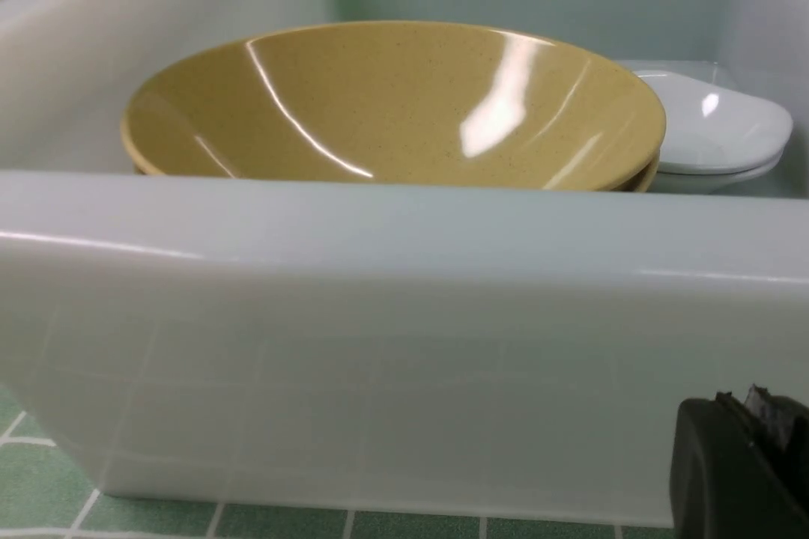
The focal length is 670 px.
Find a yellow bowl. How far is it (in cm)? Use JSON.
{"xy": [437, 103], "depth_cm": 38.1}
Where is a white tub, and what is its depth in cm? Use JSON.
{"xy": [417, 349], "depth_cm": 15.8}
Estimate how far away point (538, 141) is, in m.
0.362
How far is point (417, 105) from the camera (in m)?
0.380
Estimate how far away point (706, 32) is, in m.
0.590
